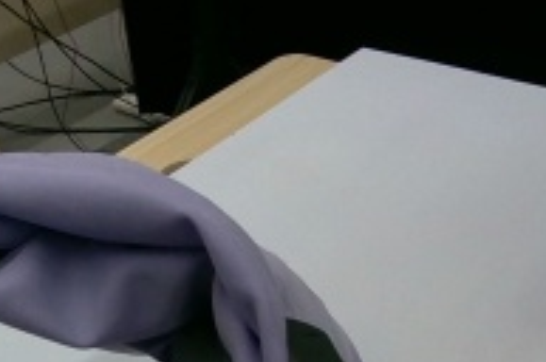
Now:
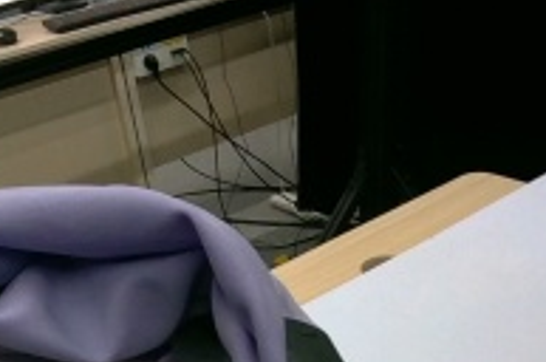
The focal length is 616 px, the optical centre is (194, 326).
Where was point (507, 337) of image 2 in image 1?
[308, 246]
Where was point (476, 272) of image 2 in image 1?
[280, 171]
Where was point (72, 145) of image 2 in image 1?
out of view
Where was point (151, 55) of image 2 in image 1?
out of view
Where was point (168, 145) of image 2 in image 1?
out of view
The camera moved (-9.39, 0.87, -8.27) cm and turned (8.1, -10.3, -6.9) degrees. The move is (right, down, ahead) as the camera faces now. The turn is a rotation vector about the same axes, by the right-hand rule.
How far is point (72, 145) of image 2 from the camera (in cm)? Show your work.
Match in image 1: out of view, so can't triangulate
Depth ≈ 169.0 cm
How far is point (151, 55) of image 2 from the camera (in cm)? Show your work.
Match in image 1: out of view, so can't triangulate
Depth ≈ 166.0 cm
